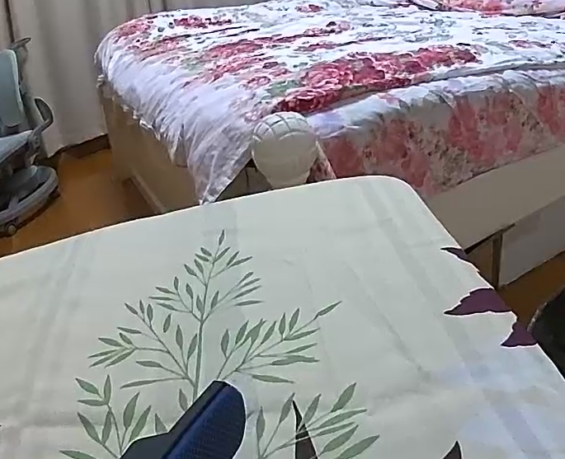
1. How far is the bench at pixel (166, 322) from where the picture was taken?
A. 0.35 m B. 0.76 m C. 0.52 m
A
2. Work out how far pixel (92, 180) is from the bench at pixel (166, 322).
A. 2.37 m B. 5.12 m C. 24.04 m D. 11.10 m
A
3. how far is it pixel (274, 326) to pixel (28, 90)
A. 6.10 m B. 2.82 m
B
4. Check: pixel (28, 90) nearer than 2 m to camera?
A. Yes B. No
B
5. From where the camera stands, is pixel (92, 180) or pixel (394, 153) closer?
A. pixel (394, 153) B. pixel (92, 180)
A
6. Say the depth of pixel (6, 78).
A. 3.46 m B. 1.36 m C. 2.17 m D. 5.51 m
C
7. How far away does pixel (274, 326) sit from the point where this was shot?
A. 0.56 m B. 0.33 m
B
